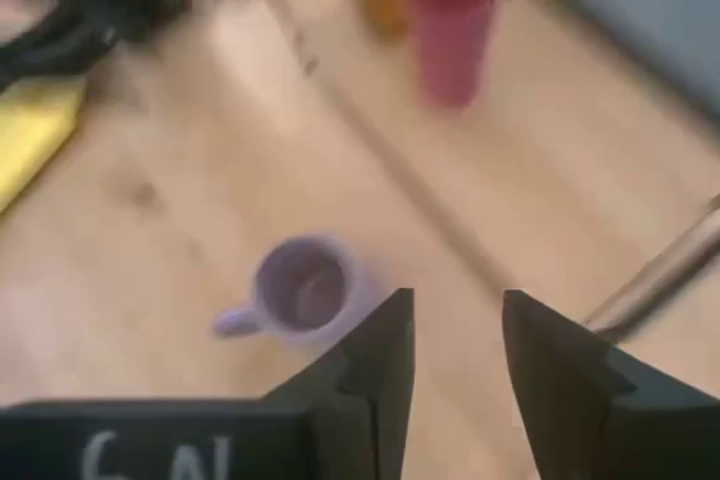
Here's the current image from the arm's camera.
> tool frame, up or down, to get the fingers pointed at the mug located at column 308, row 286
down
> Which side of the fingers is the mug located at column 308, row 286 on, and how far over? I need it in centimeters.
12cm left
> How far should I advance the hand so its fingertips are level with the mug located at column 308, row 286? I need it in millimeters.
287mm
